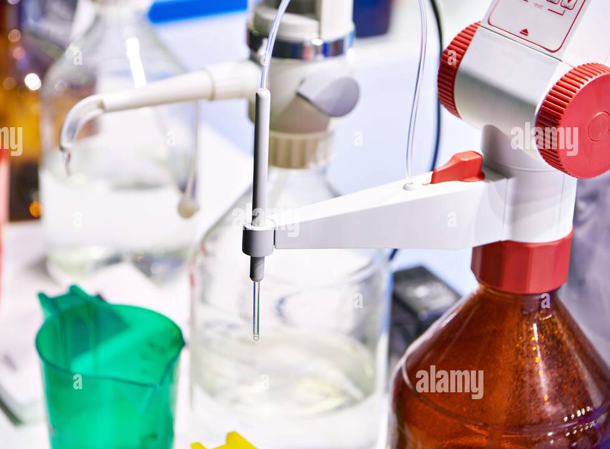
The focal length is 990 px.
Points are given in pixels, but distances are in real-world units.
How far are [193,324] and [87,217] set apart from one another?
0.23m

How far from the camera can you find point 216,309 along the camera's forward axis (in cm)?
64

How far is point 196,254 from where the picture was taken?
2.11 ft

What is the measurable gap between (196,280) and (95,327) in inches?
3.3

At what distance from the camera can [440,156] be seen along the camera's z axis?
116cm

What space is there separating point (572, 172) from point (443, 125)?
0.74 metres

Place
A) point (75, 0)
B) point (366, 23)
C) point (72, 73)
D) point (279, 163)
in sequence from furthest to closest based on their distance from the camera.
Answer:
point (366, 23) > point (75, 0) > point (72, 73) > point (279, 163)

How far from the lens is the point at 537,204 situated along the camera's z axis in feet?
1.51

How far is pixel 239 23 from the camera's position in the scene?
1.27 m

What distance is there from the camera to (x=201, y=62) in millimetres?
1240

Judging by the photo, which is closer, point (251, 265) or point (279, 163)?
point (251, 265)

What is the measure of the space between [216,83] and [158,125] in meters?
0.35

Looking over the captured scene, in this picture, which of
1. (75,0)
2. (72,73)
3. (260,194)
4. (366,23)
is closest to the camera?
(260,194)

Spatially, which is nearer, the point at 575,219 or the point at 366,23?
the point at 575,219

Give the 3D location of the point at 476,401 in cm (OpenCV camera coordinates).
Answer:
(8, 9, 49)

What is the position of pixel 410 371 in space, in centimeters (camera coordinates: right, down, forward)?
(5, 8, 52)

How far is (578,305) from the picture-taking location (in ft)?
1.97

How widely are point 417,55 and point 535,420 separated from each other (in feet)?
2.29

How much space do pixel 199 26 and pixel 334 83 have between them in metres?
0.75

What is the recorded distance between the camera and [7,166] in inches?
34.3

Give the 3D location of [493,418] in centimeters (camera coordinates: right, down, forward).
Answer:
(9, 9, 48)

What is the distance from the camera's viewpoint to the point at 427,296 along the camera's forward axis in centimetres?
71
